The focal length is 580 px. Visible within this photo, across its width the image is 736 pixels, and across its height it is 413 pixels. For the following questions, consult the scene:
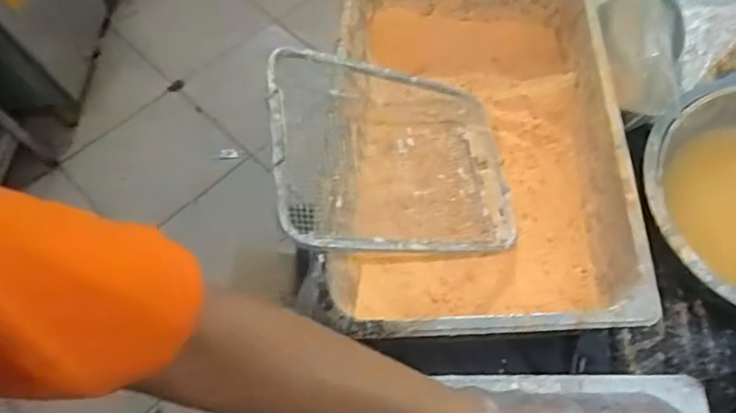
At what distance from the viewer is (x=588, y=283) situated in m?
0.658

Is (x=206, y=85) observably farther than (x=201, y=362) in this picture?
Yes

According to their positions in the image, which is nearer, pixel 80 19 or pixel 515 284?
pixel 515 284

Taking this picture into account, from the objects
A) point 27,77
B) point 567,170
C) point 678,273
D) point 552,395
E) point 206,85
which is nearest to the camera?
point 552,395

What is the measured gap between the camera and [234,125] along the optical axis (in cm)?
189.9

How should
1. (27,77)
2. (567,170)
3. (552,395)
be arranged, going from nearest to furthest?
1. (552,395)
2. (567,170)
3. (27,77)

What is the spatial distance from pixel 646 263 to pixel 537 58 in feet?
1.379

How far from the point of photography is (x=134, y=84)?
200.7 cm

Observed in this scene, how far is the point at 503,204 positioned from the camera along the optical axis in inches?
27.46

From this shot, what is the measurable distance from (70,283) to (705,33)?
82.6 centimetres

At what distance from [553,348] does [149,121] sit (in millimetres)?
1651

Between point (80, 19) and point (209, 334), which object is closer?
point (209, 334)

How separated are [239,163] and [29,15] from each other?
630 millimetres

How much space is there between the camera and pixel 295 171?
603mm

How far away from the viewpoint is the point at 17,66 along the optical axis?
1604mm

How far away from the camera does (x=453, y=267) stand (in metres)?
0.698

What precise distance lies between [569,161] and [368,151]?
267 mm

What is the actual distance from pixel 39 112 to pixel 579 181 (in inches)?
60.38

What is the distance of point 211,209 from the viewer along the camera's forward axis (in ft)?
5.961

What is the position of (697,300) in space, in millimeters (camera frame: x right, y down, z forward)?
(389, 114, 631)

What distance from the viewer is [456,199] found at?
0.702m

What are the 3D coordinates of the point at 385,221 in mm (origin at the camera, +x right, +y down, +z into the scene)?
(26, 18, 719)

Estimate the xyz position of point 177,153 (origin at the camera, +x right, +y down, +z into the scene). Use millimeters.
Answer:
(-561, -170, 1926)
